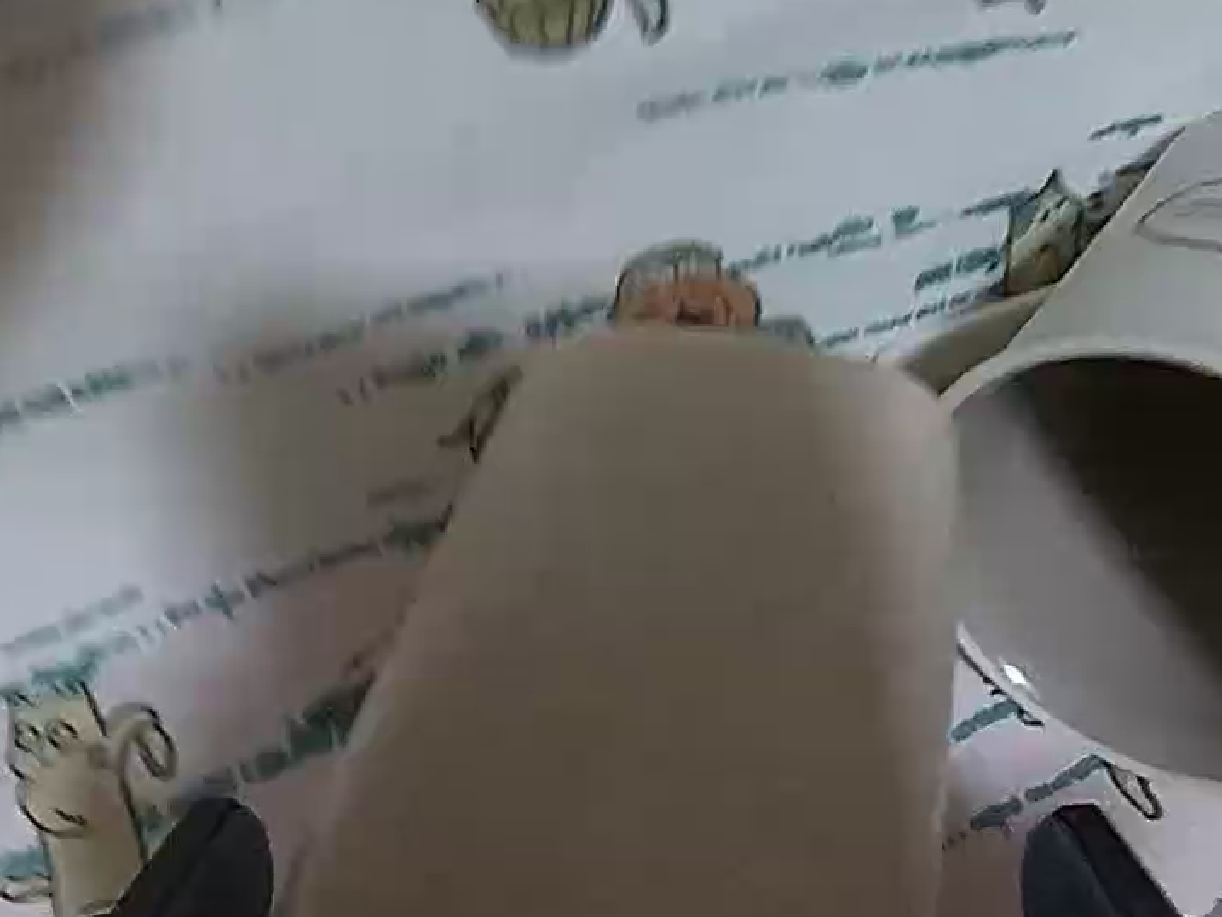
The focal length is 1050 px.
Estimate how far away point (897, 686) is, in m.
0.104
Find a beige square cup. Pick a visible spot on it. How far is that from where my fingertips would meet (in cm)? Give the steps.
Where the fingertips would meet: at (634, 798), depth: about 13.1 cm
Beige square cup: at (609, 914), depth: about 8.6 cm
Ahead = object depth - fingertip depth = 8.6 - 13.1 = -4.5 cm
Right of the fingertips: about -0.2 cm
Down from the fingertips: about -0.1 cm
Distance = sqrt(ahead^2 + right^2 + down^2) = sqrt((-4.5)^2 + (-0.2)^2 + (-0.1)^2) = 4.5 cm
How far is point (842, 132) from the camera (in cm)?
15.8
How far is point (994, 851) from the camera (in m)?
0.153
